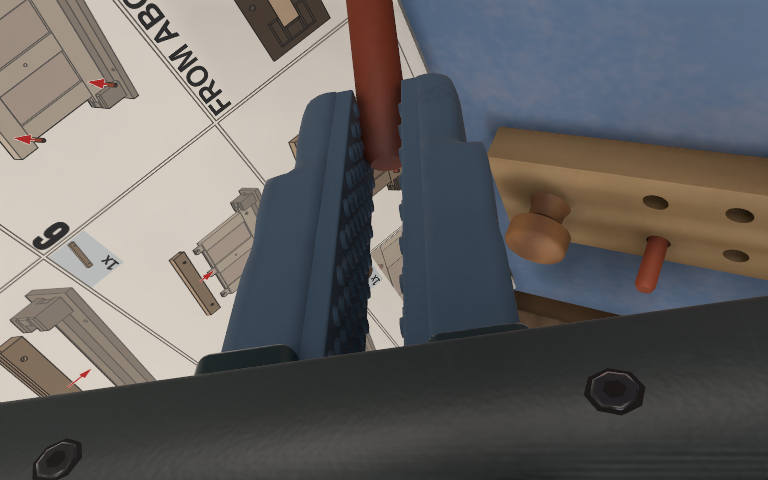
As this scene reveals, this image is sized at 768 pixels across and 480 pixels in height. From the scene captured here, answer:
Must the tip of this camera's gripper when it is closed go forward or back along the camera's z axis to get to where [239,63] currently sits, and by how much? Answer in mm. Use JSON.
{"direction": "forward", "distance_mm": 135}

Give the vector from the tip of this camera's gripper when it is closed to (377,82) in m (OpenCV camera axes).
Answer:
(-0.002, -0.007, -0.008)

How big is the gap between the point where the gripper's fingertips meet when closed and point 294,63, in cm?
16.2

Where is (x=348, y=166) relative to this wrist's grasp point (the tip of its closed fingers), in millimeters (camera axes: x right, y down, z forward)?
(-7, 11, -25)

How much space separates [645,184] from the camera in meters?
0.326

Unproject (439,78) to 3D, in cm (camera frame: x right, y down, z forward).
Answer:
(1.1, -3.2, 13.9)

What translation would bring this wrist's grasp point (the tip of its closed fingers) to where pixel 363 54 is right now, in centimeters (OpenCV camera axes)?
(-0.5, -1.4, -0.5)

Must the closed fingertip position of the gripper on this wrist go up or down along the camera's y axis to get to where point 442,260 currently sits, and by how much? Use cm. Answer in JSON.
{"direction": "down", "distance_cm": 2.7}

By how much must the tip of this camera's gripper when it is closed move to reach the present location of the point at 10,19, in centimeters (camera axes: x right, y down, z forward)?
(-12.1, -4.7, 7.9)

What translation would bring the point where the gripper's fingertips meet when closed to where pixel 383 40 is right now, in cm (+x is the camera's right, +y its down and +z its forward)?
(-0.1, -1.7, -0.4)

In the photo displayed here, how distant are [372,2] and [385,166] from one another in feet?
0.115

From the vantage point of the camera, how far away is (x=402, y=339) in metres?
0.478

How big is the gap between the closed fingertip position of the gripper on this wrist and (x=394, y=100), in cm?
0.9

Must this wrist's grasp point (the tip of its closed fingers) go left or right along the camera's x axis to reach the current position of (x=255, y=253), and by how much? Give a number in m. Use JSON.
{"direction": "left", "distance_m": 0.020}

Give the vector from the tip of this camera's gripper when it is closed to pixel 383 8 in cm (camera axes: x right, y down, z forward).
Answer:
(-0.1, -2.4, -0.2)

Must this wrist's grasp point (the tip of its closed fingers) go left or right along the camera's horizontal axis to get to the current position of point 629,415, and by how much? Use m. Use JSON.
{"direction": "right", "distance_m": 0.019}

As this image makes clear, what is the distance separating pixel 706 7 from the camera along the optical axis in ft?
0.836

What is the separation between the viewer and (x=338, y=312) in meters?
0.096
